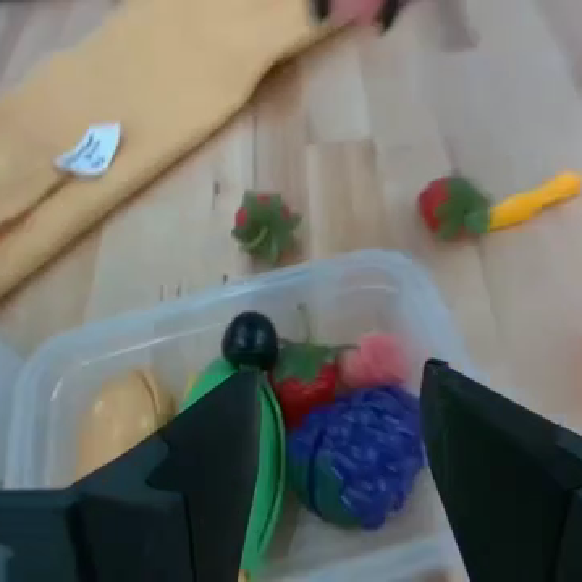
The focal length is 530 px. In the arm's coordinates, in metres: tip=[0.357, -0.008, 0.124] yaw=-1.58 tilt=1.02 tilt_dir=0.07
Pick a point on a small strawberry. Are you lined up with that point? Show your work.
Small strawberry: at (269, 223)
Spot straight below the gripper: (355, 509)
Error right in the picture ≈ -0.033 m
Error up in the picture ≈ 0.151 m
Picture right, in the arm's axes = (cos(yaw), sin(yaw)) = (cos(-1.58), sin(-1.58)) = (-0.009, -1.000)
Picture up, in the arm's axes = (-sin(yaw), cos(yaw)) = (1.000, -0.009)
Move = error right × picture right + error up × picture up = -0.033 × (-0.009, -1.000) + 0.151 × (1.000, -0.009) = (0.151, 0.032) m
New position = tip + move = (0.357, -0.008) + (0.151, 0.032) = (0.508, 0.024) m
Distance to move = √(0.151² + 0.032²) = 0.154 m
Lined up (within 0.02 m)? 0.154 ≥ 0.02, so no
